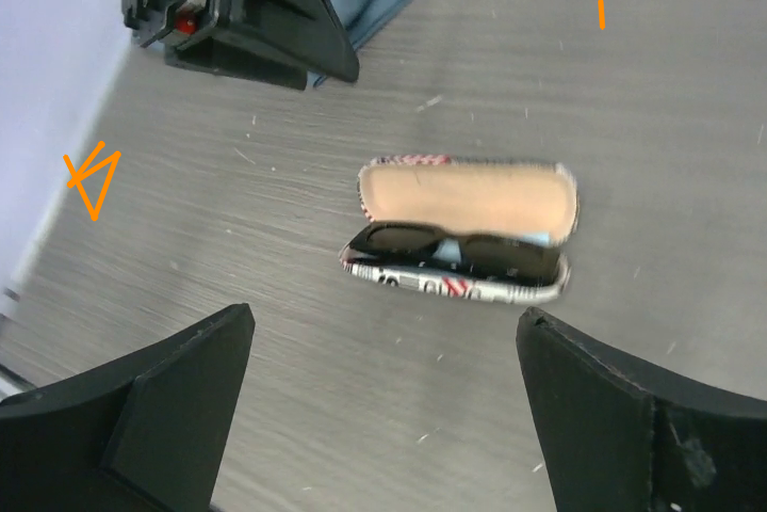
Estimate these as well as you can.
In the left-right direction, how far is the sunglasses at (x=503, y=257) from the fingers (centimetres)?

7.9 cm right

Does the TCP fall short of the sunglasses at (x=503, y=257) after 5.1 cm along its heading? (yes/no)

yes

